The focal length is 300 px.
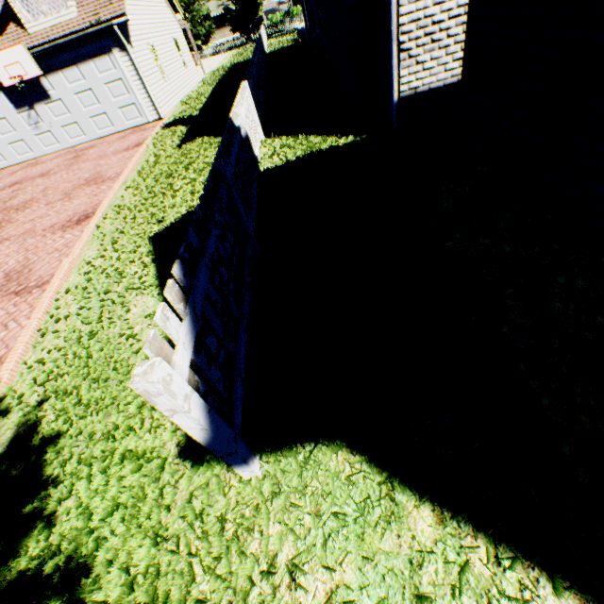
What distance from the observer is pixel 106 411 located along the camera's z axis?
3850 millimetres

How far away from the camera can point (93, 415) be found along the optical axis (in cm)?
389

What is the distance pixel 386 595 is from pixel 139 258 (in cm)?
604

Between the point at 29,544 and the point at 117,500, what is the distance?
1333mm

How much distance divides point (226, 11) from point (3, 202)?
45360 mm

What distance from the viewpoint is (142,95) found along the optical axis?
13445 millimetres

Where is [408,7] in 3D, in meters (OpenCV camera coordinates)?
(1.68, -4.68, 4.79)

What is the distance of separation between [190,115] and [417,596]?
15.3 m

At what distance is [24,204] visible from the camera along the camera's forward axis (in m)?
9.80

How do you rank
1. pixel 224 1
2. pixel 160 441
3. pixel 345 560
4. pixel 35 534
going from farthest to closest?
pixel 224 1
pixel 35 534
pixel 160 441
pixel 345 560

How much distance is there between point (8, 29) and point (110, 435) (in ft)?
59.3

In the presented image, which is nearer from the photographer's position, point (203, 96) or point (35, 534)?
point (35, 534)

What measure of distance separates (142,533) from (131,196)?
785 centimetres

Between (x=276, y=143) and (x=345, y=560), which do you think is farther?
(x=276, y=143)

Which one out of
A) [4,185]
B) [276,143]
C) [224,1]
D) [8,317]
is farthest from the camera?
[224,1]

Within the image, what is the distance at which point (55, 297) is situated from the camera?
5680 millimetres

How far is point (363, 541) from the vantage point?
199 cm

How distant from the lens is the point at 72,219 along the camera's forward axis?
789 centimetres

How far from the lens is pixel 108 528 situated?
256 centimetres

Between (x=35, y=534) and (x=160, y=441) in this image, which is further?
(x=35, y=534)

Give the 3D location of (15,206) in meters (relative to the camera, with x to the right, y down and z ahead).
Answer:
(-9.37, -3.13, 9.88)

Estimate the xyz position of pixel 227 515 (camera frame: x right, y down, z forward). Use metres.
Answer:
(-0.55, 1.60, 2.26)

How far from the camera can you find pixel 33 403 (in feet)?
13.9
